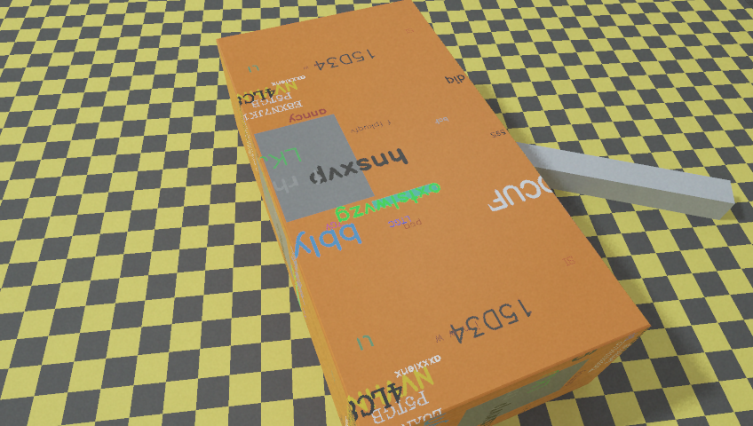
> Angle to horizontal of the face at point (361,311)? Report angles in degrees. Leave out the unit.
0
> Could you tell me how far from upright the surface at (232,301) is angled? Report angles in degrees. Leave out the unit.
90
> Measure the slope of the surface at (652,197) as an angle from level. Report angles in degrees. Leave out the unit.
90
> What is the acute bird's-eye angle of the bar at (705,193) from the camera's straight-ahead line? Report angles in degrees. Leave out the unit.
80
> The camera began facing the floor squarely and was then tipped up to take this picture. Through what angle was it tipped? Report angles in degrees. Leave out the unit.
36
